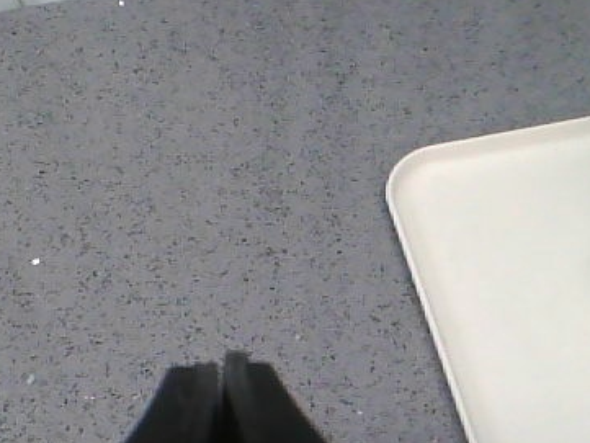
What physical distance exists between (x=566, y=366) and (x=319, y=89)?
227 mm

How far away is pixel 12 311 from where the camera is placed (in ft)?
1.435

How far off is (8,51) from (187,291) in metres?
0.241

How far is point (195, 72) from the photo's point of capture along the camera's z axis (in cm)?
53.8

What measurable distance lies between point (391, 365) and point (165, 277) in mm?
133

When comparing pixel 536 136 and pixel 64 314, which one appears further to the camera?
pixel 536 136

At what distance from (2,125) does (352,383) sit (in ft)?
0.937

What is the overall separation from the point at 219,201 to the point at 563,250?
19.2 cm

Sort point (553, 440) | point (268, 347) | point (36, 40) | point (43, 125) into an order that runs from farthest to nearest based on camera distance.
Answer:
point (36, 40) → point (43, 125) → point (268, 347) → point (553, 440)

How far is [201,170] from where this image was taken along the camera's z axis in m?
0.490

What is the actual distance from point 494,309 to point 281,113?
181 millimetres

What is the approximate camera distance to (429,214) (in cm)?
46.5

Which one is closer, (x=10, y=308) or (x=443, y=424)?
(x=443, y=424)

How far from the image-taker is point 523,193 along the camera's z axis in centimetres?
47.0

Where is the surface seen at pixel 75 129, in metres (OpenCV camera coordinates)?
(-0.142, -0.060, 0.512)

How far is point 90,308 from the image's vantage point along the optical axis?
43.7 centimetres

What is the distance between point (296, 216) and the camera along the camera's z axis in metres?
0.470

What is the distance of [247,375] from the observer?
0.114 m

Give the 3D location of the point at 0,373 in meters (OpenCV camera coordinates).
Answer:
(-0.157, 0.081, 0.416)

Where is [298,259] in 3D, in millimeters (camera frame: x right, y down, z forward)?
(2, 21, 453)

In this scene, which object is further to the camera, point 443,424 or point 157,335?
point 157,335

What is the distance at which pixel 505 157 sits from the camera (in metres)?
0.484

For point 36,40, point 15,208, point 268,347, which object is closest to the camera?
point 268,347
